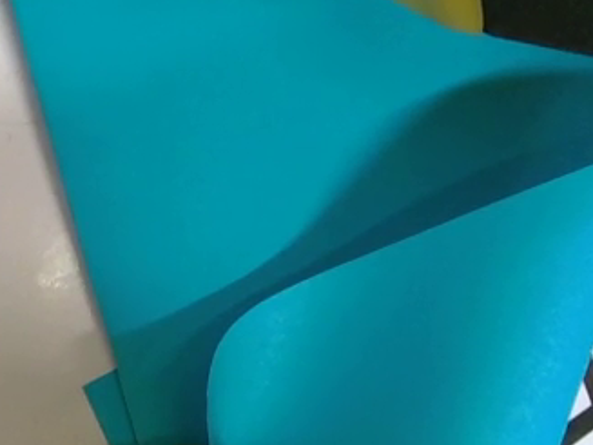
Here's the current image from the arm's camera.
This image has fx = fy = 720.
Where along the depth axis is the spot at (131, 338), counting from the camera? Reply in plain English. The depth at the spot at (131, 338) is 9.1 cm.
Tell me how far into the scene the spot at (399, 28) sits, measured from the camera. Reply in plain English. The spot at (399, 28) lies at roughly 11.3 cm from the camera.
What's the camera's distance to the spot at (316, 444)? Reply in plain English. The camera sees the spot at (316, 444) at a depth of 9.9 cm.
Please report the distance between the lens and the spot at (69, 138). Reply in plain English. The z-distance from the camera to the spot at (69, 138) is 8.9 cm.
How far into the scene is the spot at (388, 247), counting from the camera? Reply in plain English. The spot at (388, 247) is at a depth of 10.8 cm.
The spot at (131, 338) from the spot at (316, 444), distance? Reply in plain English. The distance separating the spot at (131, 338) and the spot at (316, 444) is roughly 2.9 cm.
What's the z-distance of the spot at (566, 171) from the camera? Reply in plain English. The range from the camera to the spot at (566, 171) is 12.2 cm.
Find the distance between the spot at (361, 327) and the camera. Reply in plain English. In this image, the depth of the spot at (361, 327) is roughly 10.4 cm.
